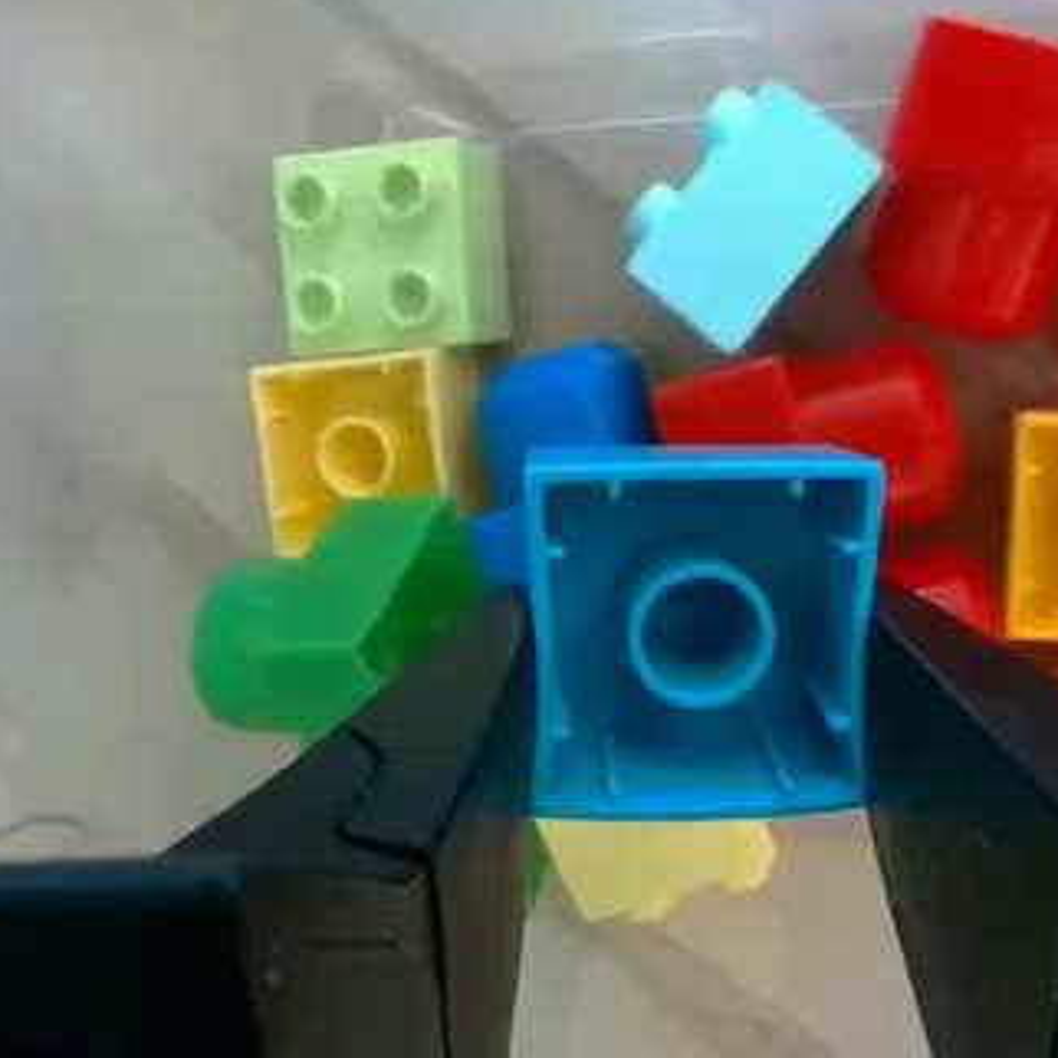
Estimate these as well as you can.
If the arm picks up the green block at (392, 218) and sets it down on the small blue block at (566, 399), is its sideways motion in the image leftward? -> no
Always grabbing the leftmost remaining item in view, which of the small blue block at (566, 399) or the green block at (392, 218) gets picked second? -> the small blue block
